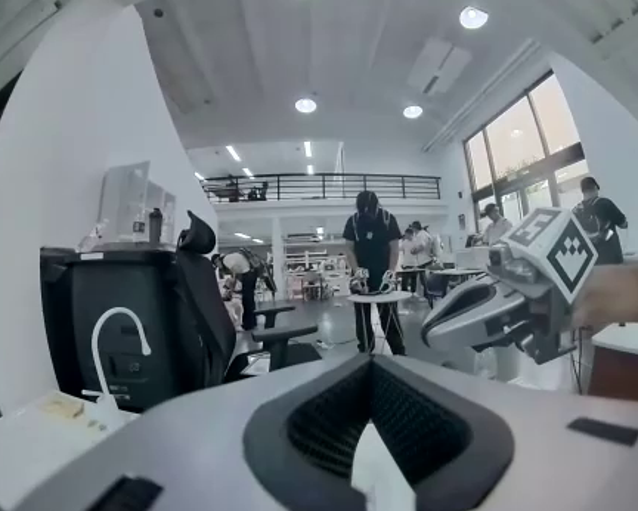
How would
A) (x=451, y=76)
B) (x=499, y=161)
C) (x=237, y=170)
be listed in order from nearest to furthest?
(x=451, y=76) → (x=499, y=161) → (x=237, y=170)

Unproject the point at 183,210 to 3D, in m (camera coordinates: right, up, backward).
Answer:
(-1.908, 0.609, -2.994)

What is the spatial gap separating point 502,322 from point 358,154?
7.051 m

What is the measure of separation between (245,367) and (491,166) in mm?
6431

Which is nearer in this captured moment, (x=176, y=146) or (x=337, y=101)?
(x=176, y=146)

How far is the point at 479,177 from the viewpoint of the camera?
16.150ft

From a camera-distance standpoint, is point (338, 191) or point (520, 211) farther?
point (338, 191)

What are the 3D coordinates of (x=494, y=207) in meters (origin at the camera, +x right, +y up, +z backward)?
(2.350, 0.667, -2.400)

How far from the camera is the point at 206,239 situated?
1.094 meters

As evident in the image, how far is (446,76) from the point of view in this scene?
3.607m

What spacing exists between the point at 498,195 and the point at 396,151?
3391mm

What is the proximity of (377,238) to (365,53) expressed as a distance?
16.393ft

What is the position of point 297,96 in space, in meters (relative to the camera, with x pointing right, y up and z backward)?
(-0.747, 4.285, -5.389)

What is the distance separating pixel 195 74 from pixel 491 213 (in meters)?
7.319

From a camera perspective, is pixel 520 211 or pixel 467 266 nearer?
pixel 467 266

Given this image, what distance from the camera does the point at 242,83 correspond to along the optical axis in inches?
199.48

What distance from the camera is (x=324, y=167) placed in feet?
24.194

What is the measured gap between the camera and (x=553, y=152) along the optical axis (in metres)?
2.572

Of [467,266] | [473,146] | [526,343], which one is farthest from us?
[473,146]

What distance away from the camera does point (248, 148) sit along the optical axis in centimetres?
682.3

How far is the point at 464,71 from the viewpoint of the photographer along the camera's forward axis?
11.266ft

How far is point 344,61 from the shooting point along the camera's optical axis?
14.065 feet

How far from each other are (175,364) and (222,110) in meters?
7.118
